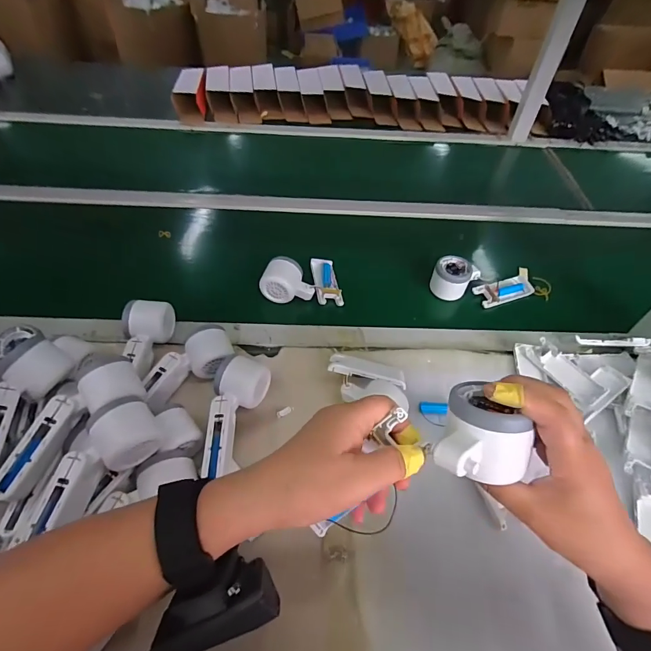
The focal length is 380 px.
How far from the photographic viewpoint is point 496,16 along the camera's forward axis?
7.070 feet

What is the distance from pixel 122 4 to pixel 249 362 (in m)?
2.247

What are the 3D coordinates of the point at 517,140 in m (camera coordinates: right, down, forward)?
(0.478, -0.462, 0.958)

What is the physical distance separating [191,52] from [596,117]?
6.232 ft

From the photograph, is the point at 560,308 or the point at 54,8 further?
the point at 54,8

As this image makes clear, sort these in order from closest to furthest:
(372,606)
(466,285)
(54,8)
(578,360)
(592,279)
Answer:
(372,606) → (578,360) → (466,285) → (592,279) → (54,8)

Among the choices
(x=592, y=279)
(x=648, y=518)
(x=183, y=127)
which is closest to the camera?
(x=648, y=518)

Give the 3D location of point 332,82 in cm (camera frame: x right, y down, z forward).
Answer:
(1.8, -64.1, 101.5)

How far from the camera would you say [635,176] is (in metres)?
0.971

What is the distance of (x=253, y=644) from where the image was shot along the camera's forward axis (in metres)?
0.356

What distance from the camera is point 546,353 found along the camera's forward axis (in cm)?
54.4

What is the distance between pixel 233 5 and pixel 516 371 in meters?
2.429

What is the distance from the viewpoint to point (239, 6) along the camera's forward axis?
2032mm

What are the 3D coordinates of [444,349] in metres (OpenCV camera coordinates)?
(0.177, 0.036, 0.571)

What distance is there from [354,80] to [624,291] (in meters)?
0.823

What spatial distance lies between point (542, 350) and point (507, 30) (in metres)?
2.450

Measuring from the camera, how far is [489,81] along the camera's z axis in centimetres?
107.7

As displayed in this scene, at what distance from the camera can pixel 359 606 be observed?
374 millimetres

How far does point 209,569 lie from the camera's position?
22.4 centimetres

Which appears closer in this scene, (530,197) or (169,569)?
(169,569)

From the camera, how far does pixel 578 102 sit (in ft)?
3.582

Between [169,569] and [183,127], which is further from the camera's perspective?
[183,127]

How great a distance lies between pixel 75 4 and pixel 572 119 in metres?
2.381
